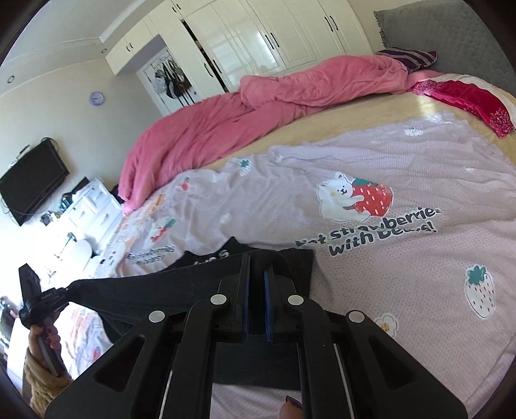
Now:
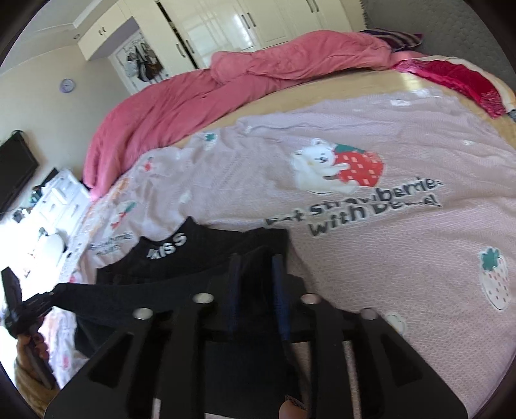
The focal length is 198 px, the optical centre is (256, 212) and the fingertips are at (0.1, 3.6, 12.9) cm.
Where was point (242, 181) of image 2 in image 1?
[275, 208]
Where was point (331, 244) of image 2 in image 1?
[345, 261]
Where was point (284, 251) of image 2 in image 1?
[311, 266]
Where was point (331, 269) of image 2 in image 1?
[344, 280]
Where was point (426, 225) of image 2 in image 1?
[421, 247]
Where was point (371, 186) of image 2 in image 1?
[379, 215]
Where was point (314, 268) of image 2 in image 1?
[331, 280]
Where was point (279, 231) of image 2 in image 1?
[306, 251]
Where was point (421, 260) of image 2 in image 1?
[415, 274]
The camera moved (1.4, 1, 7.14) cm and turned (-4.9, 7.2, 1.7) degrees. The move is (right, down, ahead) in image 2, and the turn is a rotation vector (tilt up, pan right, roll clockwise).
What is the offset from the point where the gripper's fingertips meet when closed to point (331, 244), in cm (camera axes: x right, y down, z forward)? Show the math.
Match in image 1: (345, 261)
Lens distortion: too large to triangulate
Depth by eye ≈ 20.3 cm
Right of the camera ≈ 8.2 cm
Down from the camera ≈ 3.5 cm
From the fingertips = (right, down, depth) - fingertips = (8.2, 3.5, 20.3) - (0.1, 3.6, 12.9) = (8.1, -0.1, 7.4) cm
Between the fingers? no
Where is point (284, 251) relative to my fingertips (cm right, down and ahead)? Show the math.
Match in image 1: (311, 266)
Lens distortion: small
Without the rotation = (311, 266) rotated by (4.9, -7.2, -1.7) degrees = (285, 246)
Shift in y = 246 - 251 = -5 px, too small to triangulate
Depth by eye ≈ 21.6 cm
Right of the camera ≈ 3.2 cm
Down from the camera ≈ 4.4 cm
From the fingertips = (right, down, depth) - fingertips = (3.2, 4.4, 21.6) - (0.1, 3.6, 12.9) = (3.1, 0.8, 8.7) cm
Between the fingers? no
